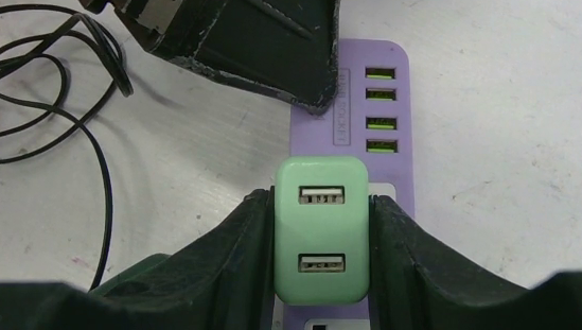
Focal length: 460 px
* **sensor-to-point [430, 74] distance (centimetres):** 21.8
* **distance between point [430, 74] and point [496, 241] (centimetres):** 8.4
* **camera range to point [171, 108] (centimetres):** 21.4
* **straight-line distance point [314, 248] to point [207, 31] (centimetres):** 6.1
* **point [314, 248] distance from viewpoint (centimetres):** 12.1
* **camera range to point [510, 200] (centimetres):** 20.5
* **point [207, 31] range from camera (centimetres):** 11.2
